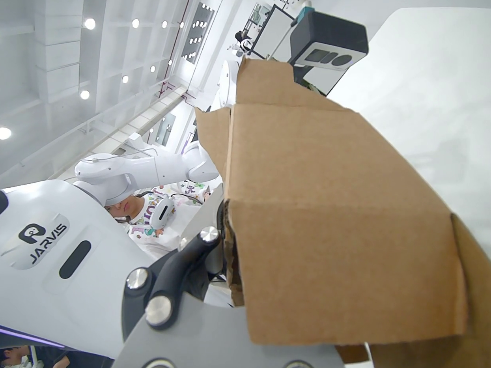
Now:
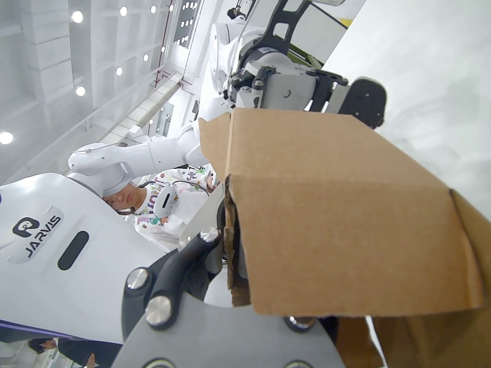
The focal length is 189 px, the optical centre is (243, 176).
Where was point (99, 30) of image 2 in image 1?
[110, 39]
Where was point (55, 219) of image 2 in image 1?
[61, 227]
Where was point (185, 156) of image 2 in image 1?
[188, 172]
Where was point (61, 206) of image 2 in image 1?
[67, 214]
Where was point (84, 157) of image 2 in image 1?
[91, 167]
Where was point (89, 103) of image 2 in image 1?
[92, 107]
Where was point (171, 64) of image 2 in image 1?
[176, 77]
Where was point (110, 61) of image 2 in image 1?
[117, 69]
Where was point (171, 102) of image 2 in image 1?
[173, 113]
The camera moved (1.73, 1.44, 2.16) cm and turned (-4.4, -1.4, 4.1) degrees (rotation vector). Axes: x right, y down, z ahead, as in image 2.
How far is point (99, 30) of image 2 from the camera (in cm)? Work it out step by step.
Match in image 1: (110, 39)
Lens distortion: too large to triangulate
Depth ≈ 366.5 cm
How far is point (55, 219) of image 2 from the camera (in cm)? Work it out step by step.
Match in image 1: (61, 227)
Lens distortion: too large to triangulate
Depth ≈ 29.0 cm
